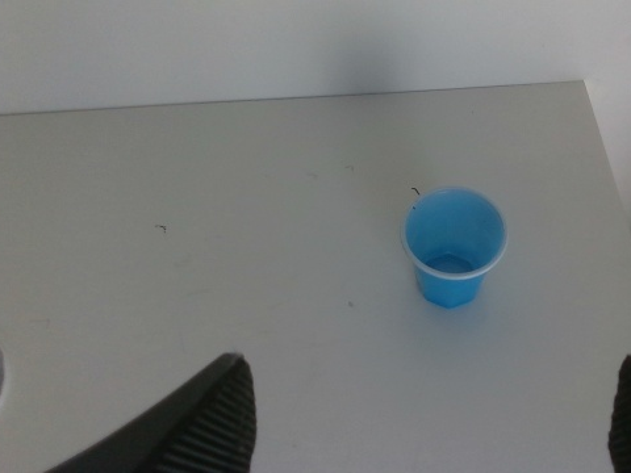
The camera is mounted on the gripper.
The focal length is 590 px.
With the gripper as reference, the cup at x=454, y=243 sits to the right.
The forward offset of the cup at x=454, y=243 from the gripper's fingertips along the approach axis is 334 mm.
